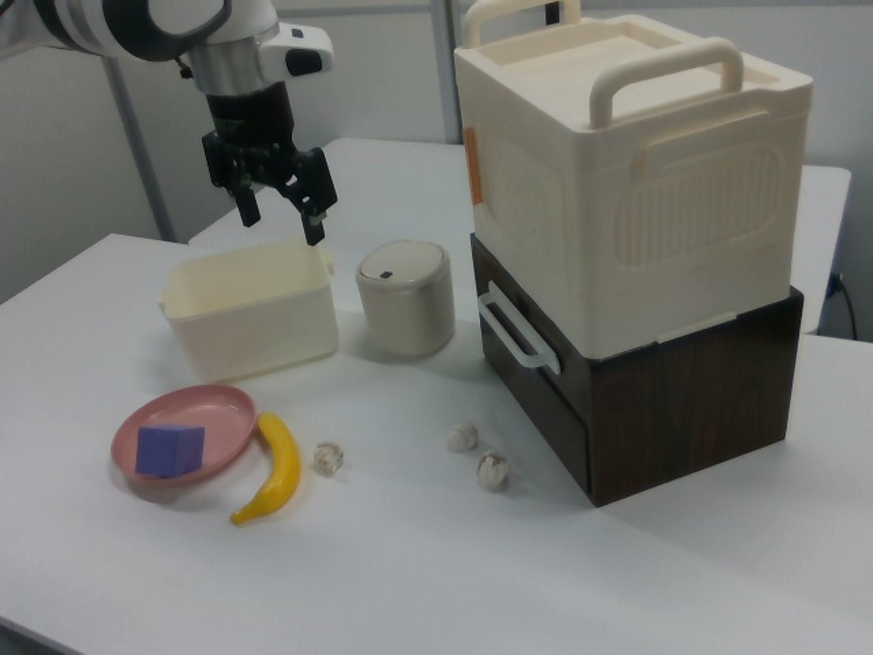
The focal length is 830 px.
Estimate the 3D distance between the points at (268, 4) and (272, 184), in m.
0.17
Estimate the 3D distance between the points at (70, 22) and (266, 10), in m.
0.16
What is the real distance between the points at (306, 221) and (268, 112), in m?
0.12
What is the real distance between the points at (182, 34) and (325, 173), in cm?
19.9
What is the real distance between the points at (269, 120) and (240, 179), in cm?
9.2
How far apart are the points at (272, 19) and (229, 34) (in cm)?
4.5
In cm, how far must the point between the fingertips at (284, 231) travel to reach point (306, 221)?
5.8
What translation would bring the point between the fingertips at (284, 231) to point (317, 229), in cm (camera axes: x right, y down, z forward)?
4.1, 0.4, -4.3
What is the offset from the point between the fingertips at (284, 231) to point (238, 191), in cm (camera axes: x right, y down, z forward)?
-4.6, -4.0, -1.6
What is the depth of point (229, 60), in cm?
72.4
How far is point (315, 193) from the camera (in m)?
0.80
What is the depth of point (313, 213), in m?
0.83
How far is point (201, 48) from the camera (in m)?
0.72
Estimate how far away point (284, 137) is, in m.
0.79
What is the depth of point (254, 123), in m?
0.77
